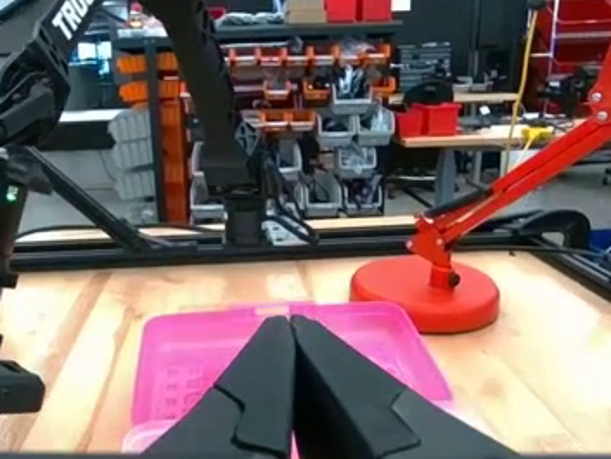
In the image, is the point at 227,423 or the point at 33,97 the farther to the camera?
the point at 33,97

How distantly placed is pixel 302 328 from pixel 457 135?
2361 millimetres

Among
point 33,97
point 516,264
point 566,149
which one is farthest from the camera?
point 516,264

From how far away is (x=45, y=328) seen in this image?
1.734ft

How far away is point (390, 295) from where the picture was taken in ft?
1.806

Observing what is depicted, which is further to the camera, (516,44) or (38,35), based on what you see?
(516,44)

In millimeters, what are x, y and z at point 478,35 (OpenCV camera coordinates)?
(1242, -1416, 4319)

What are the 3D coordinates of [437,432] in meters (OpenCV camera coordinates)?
(0.014, 0.023, 0.064)

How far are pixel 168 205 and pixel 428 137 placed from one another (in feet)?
3.771

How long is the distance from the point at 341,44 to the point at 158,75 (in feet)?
2.639

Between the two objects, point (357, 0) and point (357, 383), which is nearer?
point (357, 383)

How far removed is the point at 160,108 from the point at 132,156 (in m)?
0.305

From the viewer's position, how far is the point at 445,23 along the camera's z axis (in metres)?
4.289

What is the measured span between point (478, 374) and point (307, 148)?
198.4 cm

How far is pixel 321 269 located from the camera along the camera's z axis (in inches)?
26.96

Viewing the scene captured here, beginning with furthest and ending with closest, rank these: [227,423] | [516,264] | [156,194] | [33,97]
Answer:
[156,194], [516,264], [33,97], [227,423]

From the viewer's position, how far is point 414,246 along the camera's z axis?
22.48 inches

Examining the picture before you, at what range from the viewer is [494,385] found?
451 mm

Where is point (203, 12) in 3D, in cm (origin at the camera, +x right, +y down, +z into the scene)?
(-10.3, -21.5, 55.3)

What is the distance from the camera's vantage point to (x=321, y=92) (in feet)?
7.328

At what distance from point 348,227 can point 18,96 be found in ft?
1.749

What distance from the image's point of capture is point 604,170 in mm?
4598

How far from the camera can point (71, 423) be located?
385mm
